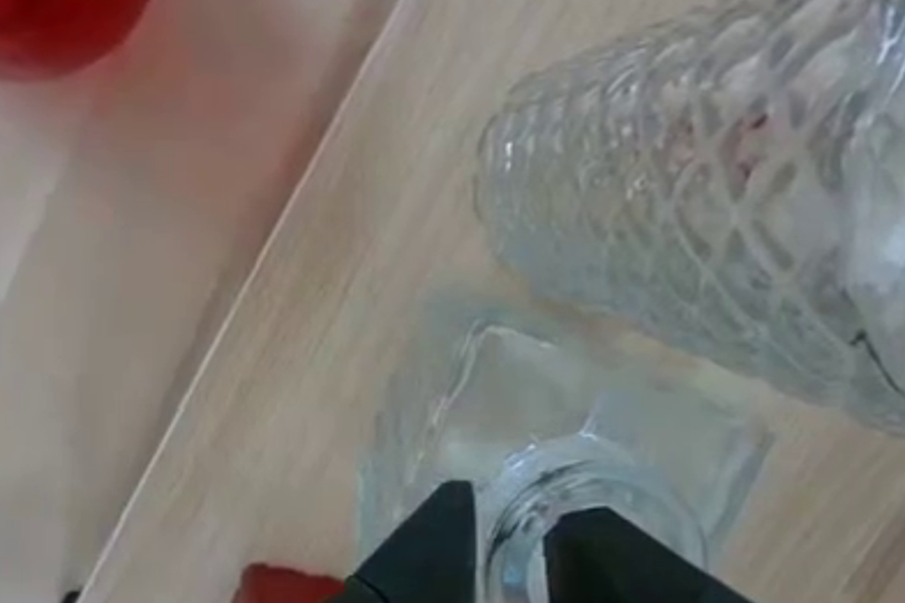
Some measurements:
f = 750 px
Question: Tell me the up/down offset of the red vase seen at x=1, y=21 relative to the end effector's line of sight in the wrist image. (Unit: centimetres)
Answer: Around 7.3cm up, I think.

